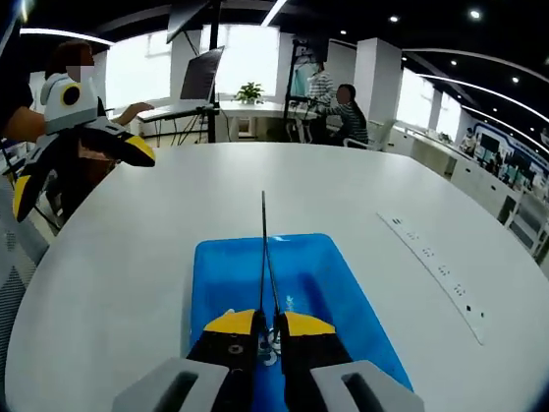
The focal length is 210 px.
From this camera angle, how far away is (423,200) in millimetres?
424

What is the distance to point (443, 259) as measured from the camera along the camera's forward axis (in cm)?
24.0

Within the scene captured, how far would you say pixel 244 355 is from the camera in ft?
0.202

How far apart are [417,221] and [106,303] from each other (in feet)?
1.606

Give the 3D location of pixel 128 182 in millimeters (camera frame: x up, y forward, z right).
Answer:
(57, 373, -322)

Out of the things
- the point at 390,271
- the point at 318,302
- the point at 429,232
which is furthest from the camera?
the point at 429,232

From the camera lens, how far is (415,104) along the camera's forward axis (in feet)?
12.849

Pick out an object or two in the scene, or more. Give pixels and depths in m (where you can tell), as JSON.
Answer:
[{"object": "tweezers", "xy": [264, 228]}, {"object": "container", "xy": [309, 272], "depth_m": 0.202}, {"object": "power strip", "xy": [436, 264], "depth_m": 0.230}]

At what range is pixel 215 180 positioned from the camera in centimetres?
39.8

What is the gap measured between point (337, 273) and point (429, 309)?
13.9 cm

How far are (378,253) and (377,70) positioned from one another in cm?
418.6

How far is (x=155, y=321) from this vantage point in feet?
0.468

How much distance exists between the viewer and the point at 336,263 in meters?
0.168

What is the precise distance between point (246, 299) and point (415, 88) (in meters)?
5.929

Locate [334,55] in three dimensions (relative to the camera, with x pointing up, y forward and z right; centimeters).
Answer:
(325.3, 346.7, 128.6)

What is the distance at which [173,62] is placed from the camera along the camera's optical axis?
121.87 inches

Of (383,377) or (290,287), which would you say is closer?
(383,377)

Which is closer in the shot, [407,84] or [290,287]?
[290,287]
